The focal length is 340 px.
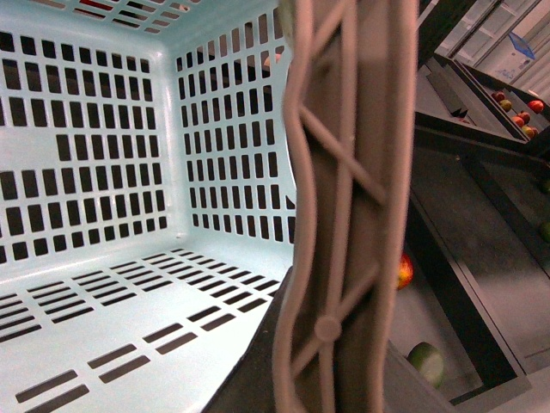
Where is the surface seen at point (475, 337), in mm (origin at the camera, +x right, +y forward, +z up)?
(405, 685, -256)

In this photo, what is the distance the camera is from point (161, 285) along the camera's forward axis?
0.883 ft

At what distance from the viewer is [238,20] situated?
0.269 meters

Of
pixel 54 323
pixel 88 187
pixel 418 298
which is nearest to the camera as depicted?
pixel 54 323

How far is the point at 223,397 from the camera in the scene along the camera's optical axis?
2.29 inches

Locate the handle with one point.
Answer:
(344, 216)

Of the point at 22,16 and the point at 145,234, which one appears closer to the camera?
the point at 22,16

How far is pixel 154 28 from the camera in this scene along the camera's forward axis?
29.2 cm

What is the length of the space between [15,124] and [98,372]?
0.660 ft

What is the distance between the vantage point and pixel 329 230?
72mm

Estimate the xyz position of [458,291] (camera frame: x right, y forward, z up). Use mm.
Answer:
(391, 726, -171)

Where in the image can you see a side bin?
[425, 362]

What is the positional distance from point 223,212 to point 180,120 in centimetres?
9.9

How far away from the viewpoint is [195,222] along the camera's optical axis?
34.4cm

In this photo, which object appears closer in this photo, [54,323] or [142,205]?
[54,323]

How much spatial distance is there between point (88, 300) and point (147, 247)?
9.0 cm

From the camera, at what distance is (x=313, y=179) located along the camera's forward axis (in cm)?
6.9

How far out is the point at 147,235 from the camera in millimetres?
330
